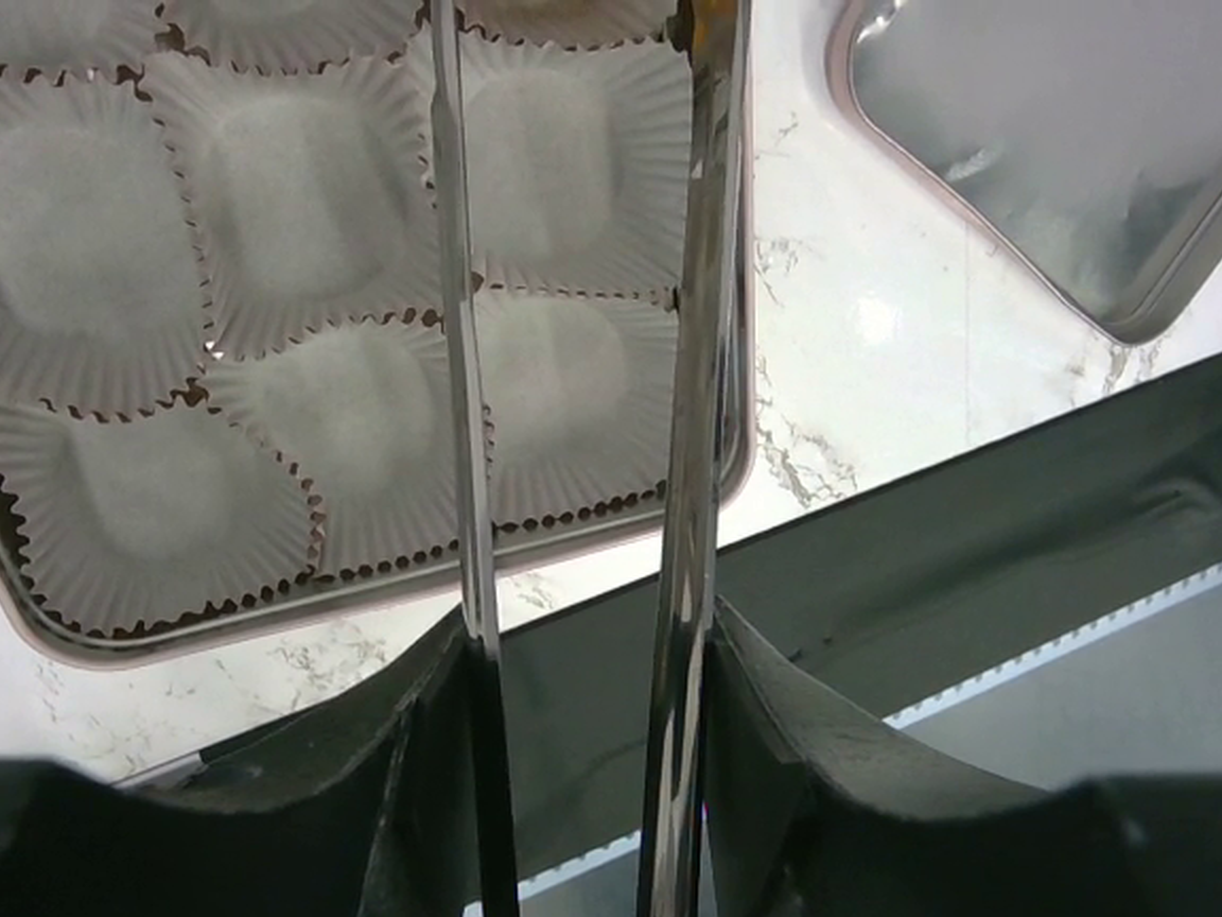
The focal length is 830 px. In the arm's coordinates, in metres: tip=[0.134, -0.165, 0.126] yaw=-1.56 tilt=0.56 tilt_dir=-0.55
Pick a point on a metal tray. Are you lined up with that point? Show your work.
Metal tray: pixel (1091, 132)
Where the gripper would land: (468, 425)
Offset right in the picture ≈ 0.217 m
Offset up in the picture ≈ 0.082 m
Picture right, in the arm's axes = (cos(yaw), sin(yaw)) = (cos(-1.56), sin(-1.56)) = (0.011, -1.000)
Picture up, in the arm's axes = (-sin(yaw), cos(yaw)) = (1.000, 0.011)
Move = offset right × picture right + offset up × picture up = 0.217 × (0.011, -1.000) + 0.082 × (1.000, 0.011) = (0.084, -0.216) m
Goal = tip + move = (0.134, -0.165) + (0.084, -0.216) = (0.218, -0.381) m
Length of the move = √(0.084² + (-0.216)²) = 0.232 m
Lined up (within 0.02 m)? 0.232 ≥ 0.02, so no
